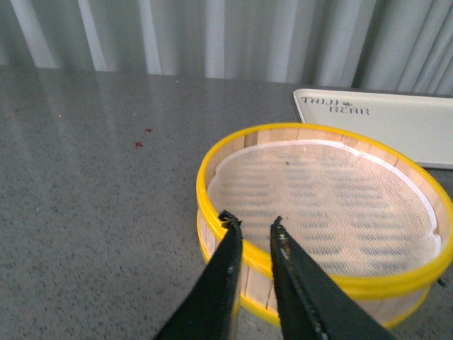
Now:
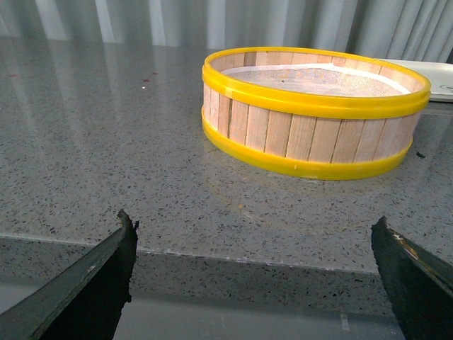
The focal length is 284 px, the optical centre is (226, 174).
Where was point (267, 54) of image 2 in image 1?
[270, 132]
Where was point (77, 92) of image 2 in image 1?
[63, 171]
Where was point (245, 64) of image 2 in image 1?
[245, 144]
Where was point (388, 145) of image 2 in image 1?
[408, 306]
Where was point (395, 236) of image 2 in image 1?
on the gripper
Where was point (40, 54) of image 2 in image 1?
[27, 98]
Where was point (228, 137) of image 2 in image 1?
hidden
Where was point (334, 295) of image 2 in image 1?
out of view
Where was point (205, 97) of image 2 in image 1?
[200, 221]
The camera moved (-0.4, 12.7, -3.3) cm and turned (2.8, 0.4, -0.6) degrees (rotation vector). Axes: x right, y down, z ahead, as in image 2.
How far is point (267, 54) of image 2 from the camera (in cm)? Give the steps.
Match in image 1: (270, 132)
Lens distortion: small
Corrected for the turn = (270, 132) rotated by (-2.8, -0.4, 0.6) degrees = (268, 147)
Shift in y = 147 - 54 = 93 px
Pixels from centre = 147 - 174 = -27 px
Depth = (focal length * move down - pixels from centre * move ahead) / shift = (284 * 12.7 - (-27) * (-3.3)) / 93 = (3606.8 - 89.1) / 93 = 3517.7 / 93 = 37.8 cm
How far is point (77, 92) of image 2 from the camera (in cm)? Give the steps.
Match in image 1: (63, 171)
Lens distortion: small
Corrected for the turn = (63, 171) rotated by (-2.8, -0.4, 0.6) degrees = (60, 183)
Shift in y = 183 - 92 = 91 px
Pixels from centre = 183 - 174 = 9 px
Depth = (focal length * move down - pixels from centre * move ahead) / shift = (284 * 12.7 - 9 * (-3.3)) / 91 = (3606.8 - (-29.7)) / 91 = 3636.5 / 91 = 40.0 cm
